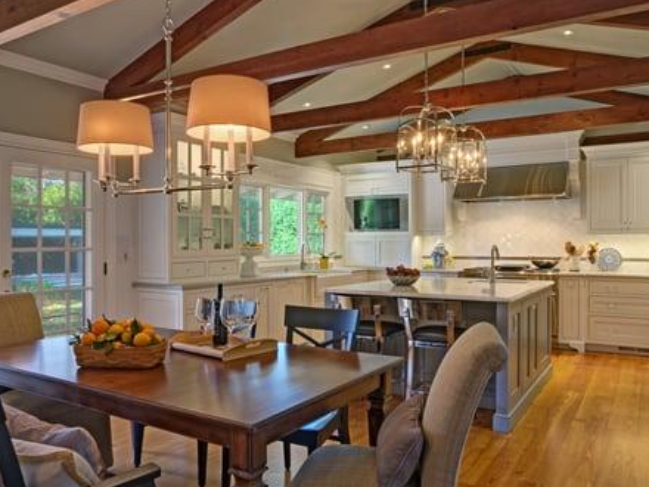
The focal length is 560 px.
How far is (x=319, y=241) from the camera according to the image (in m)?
7.91

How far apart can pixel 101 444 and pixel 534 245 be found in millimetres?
6015

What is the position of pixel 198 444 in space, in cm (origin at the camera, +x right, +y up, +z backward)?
(-68, -109, -304)

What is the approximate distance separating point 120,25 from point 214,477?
10.6 ft

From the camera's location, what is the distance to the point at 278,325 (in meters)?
6.08

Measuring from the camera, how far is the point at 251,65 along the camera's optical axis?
13.5ft

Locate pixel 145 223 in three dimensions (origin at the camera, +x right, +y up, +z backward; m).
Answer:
(-1.64, 0.18, -5.11)

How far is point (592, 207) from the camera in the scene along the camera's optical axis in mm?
6583

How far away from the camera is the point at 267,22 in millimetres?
4630

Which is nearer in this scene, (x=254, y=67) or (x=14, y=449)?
(x=14, y=449)

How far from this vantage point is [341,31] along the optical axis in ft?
17.0

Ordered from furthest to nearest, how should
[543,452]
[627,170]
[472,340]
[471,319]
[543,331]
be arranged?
[627,170] → [543,331] → [471,319] → [543,452] → [472,340]

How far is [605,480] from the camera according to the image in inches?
116

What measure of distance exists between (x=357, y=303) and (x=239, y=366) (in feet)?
7.31

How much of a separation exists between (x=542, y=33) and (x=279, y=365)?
4.14 metres

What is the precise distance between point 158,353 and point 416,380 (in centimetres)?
260

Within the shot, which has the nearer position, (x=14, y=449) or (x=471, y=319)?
(x=14, y=449)

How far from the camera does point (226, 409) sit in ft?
5.45

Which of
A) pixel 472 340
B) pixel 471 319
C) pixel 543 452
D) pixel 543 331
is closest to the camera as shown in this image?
pixel 472 340

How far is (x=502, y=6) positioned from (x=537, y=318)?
2.48 m

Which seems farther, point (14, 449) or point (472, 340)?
point (472, 340)

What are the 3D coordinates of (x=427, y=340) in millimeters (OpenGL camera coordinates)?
(718, -678, -3938)

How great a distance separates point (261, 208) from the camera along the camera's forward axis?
6.82 metres
